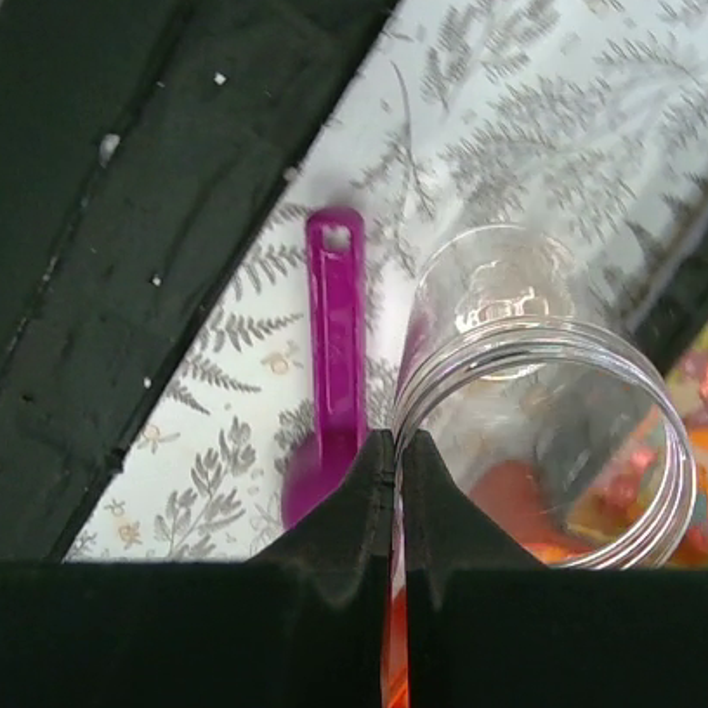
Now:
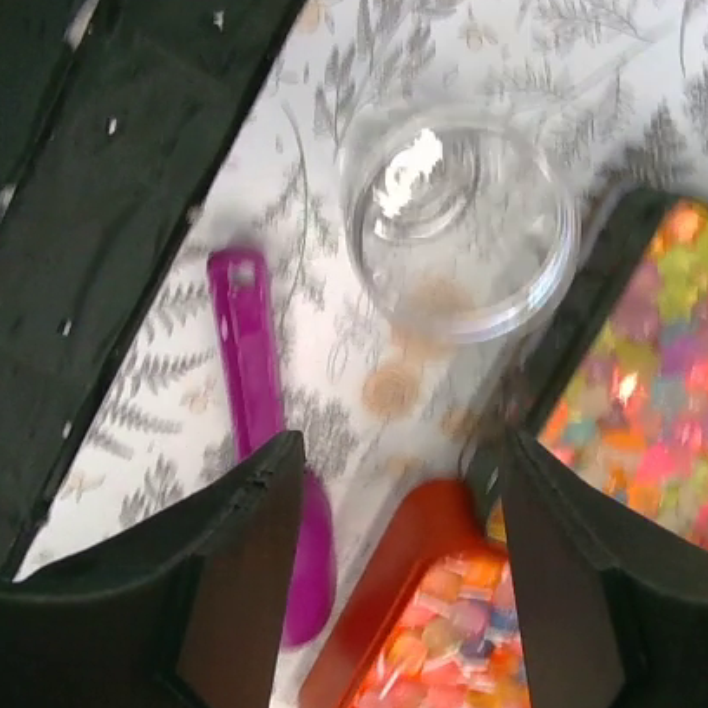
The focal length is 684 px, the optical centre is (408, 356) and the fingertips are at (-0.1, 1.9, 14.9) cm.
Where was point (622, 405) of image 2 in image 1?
out of view
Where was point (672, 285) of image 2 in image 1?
out of view
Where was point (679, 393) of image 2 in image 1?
out of view
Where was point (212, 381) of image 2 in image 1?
[296, 342]
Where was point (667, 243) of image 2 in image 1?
out of view
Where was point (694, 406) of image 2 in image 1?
out of view
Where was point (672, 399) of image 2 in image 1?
out of view
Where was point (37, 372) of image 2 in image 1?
[124, 321]
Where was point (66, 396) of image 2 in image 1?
[150, 348]
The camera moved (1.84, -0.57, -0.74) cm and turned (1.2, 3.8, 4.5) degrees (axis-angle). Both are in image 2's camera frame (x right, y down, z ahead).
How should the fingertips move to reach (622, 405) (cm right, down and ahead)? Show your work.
Same point in image 1: out of view, so can't triangulate
Depth ≈ 33.6 cm
Right of the camera = (x − centre x) × depth / focal length = (622 − 408) × 33.6 / 684 = 10.5 cm
Down from the camera = (y − centre y) × depth / focal length = (405 − 356) × 33.6 / 684 = 2.4 cm
Offset = (right, down, depth) − fingertips = (10.5, 2.4, 33.6) − (-0.1, 1.9, 14.9) = (10.6, 0.5, 18.7) cm
Between the fingers? no
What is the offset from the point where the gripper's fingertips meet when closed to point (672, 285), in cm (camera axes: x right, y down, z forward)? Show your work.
Same point in image 1: out of view, so can't triangulate
Depth ≈ 31.7 cm
Right of the camera = (x − centre x) × depth / focal length = (672 − 408) × 31.7 / 684 = 12.2 cm
Down from the camera = (y − centre y) × depth / focal length = (285 − 356) × 31.7 / 684 = -3.3 cm
Offset = (right, down, depth) − fingertips = (12.2, -3.3, 31.7) − (-0.1, 1.9, 14.9) = (12.3, -5.2, 16.8) cm
Between the fingers? no
